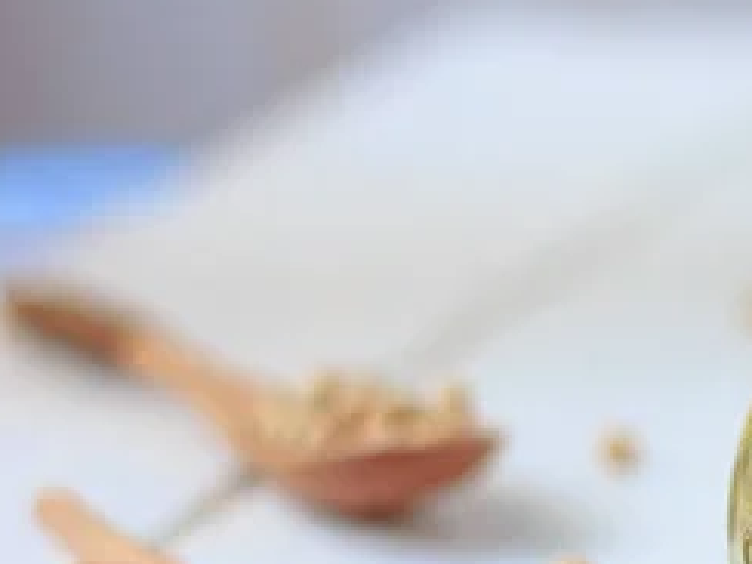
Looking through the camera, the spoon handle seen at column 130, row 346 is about 29.8 inches away.
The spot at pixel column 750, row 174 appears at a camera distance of 37.3 inches.
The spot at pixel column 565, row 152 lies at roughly 38.1 inches from the camera.
